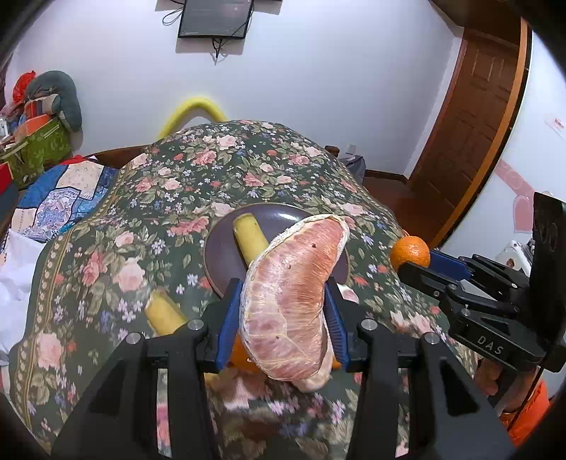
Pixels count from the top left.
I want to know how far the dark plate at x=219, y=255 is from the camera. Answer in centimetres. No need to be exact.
about 27 cm
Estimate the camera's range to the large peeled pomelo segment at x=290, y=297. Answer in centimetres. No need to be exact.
about 10 cm
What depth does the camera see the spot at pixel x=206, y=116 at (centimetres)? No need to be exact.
about 122 cm
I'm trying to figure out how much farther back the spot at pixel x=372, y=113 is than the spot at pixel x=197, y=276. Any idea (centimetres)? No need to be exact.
about 130 cm
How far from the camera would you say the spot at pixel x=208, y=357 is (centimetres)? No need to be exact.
about 6 cm
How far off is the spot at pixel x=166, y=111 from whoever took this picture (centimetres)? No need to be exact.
about 110 cm
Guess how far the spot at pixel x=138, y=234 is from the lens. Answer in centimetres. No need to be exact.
about 26 cm
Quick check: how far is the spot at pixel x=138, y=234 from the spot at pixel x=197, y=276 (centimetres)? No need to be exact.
about 12 cm
